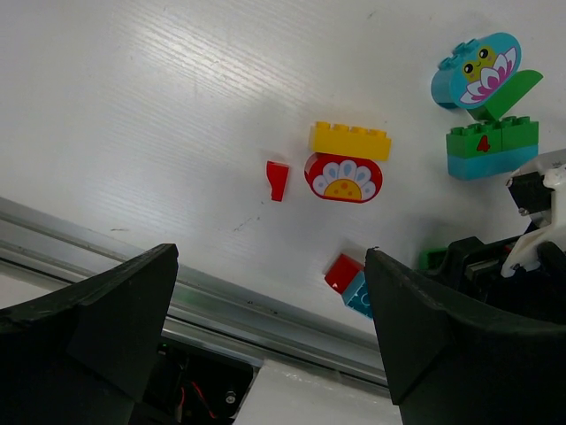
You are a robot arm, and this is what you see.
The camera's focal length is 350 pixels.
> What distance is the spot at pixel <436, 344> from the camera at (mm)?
Roughly 79 millimetres.
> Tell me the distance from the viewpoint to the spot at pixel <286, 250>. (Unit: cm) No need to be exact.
Roughly 34 centimetres.
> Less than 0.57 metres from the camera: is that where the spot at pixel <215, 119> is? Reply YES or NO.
YES.
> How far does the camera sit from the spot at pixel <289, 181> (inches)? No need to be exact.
Roughly 13 inches.
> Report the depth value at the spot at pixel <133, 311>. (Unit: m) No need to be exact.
Roughly 0.11 metres.
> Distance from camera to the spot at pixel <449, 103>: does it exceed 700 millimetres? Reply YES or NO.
NO.
